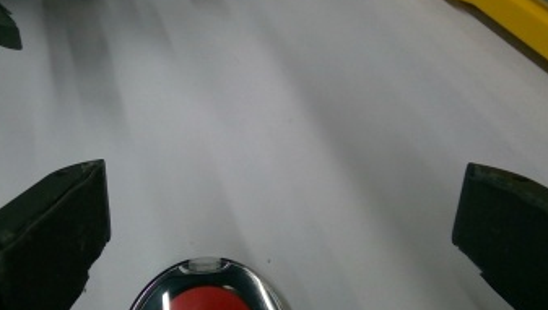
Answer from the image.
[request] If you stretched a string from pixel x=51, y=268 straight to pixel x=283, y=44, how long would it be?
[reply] 18.3 centimetres.
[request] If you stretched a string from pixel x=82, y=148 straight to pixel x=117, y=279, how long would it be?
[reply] 7.4 centimetres.
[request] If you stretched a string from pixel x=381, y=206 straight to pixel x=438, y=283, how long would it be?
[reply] 3.6 centimetres.
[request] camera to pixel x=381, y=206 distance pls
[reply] 16.0 centimetres.
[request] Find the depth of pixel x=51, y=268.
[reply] 6.2 centimetres.
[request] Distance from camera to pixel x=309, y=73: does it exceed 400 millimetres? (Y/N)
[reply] N.
